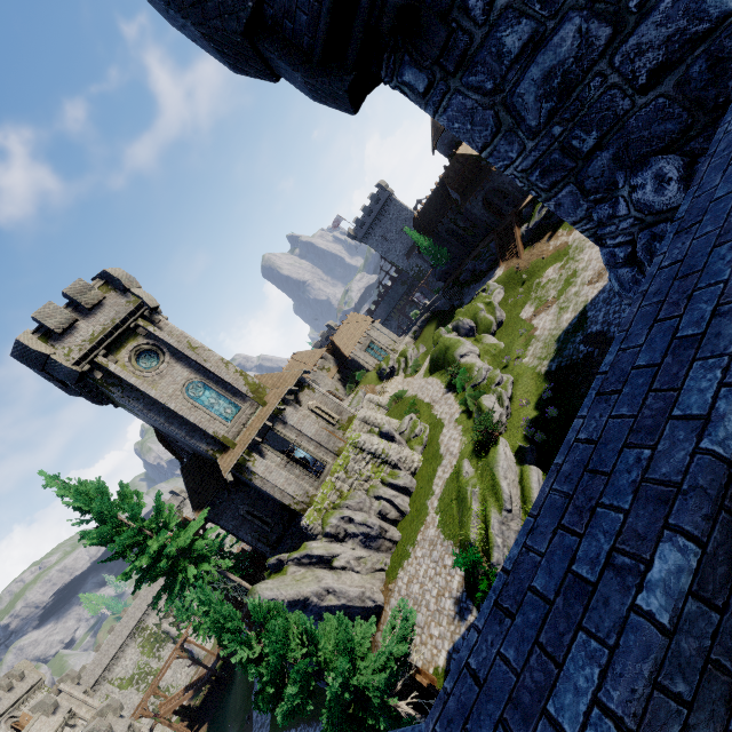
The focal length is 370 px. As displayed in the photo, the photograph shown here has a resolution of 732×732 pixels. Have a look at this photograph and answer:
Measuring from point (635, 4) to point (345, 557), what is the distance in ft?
77.6

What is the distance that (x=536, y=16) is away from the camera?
375 centimetres

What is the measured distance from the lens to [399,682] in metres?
13.8

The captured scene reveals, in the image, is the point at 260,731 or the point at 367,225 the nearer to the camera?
the point at 260,731

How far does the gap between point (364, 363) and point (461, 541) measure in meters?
34.3

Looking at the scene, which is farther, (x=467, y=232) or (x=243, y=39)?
(x=467, y=232)

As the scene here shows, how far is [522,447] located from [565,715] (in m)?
19.2

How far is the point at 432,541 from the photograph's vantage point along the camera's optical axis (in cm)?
1917

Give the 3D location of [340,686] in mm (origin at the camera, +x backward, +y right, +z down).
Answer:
(-11648, -819, 10211)

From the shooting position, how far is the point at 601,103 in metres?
4.03

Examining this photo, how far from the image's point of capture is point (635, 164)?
14.1 ft

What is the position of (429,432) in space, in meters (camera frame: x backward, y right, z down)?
(-28.08, 4.87, 5.13)

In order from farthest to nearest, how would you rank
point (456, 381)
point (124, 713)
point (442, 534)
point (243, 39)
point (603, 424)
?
1. point (124, 713)
2. point (456, 381)
3. point (442, 534)
4. point (243, 39)
5. point (603, 424)

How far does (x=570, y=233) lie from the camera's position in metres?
33.7

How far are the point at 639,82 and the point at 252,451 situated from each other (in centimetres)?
2445

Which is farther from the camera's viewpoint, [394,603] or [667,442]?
[394,603]

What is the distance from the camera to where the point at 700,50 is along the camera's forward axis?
11.2ft

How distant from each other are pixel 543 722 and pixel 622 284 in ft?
17.2

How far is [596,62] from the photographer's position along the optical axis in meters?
3.80

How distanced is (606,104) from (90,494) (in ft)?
81.7

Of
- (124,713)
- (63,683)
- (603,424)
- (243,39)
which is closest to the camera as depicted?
(603,424)

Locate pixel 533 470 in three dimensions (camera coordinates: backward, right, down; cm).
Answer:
(-1739, 796, 497)

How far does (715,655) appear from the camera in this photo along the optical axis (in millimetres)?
1499
